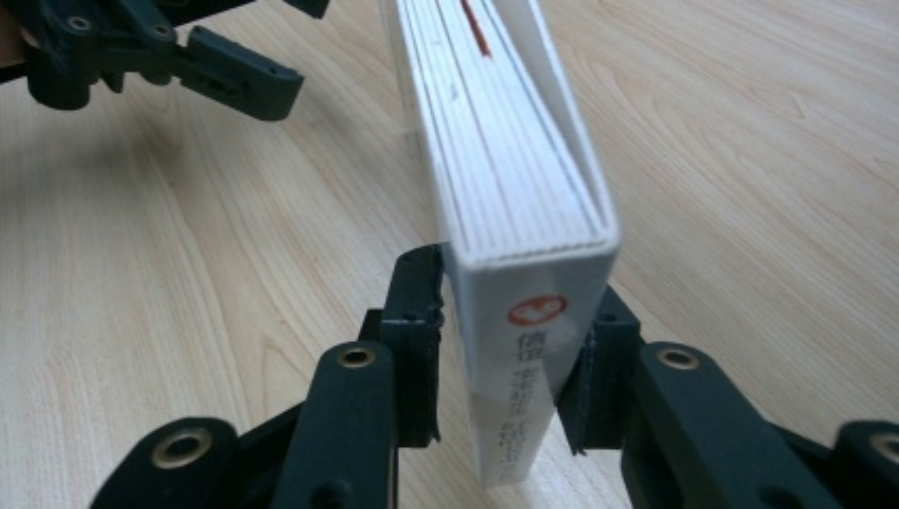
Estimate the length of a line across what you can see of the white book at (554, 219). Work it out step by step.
Physical span ≈ 1.9 cm
Opposite edges: (450, 241), (612, 208)
Apparent span = √((612 - 450)² + (241 - 208)²) = 165 px
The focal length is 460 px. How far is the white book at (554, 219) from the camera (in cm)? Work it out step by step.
Distance from the camera = focal length × physical span / apparent span = 460 × 1.9 / 165 = 5.3 cm
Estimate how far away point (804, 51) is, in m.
0.271
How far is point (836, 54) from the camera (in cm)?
26.9
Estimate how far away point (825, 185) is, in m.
0.211
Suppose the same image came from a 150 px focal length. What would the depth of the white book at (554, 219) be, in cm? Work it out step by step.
Distance from the camera = focal length × physical span / apparent span = 150 × 1.9 / 165 = 1.7 cm
